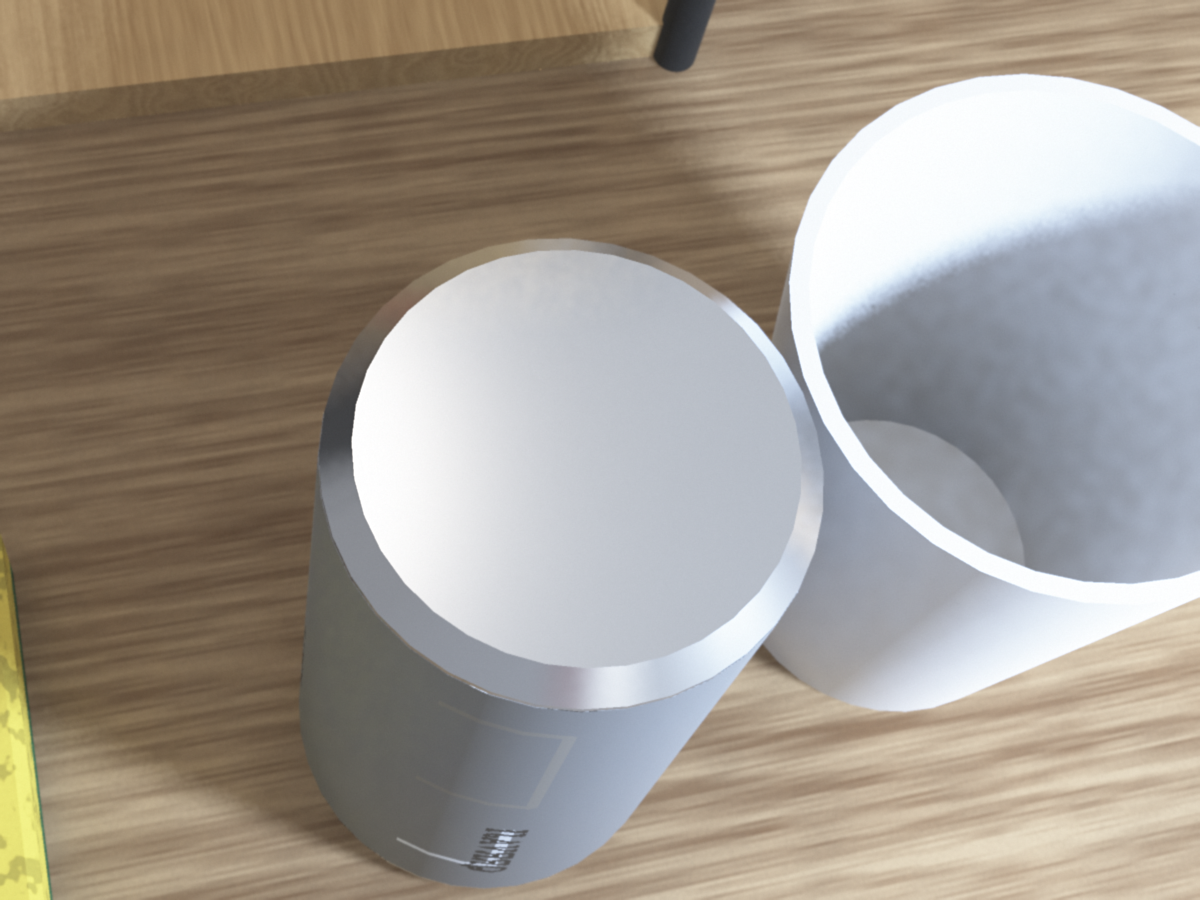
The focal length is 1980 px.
Need depth of the can at (541, 551) from the camera. (Unit: m) Round it. Tell me briefly.
Its depth is about 0.25 m.
Checking: how far is the cup at (995, 386) from my camera right now (m)? Round it. Tell me briefly.
About 0.38 m from the camera.
Give the depth of the spot at (1038, 719) relative to the camera. (Unit: m) Round it. Tell me briefly.
About 0.38 m from the camera.
